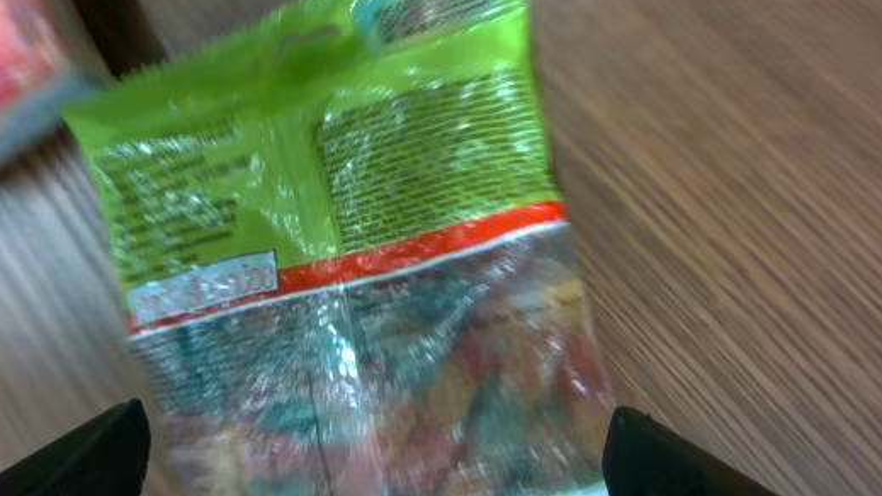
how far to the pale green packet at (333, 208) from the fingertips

approx 7cm

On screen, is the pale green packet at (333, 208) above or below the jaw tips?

above

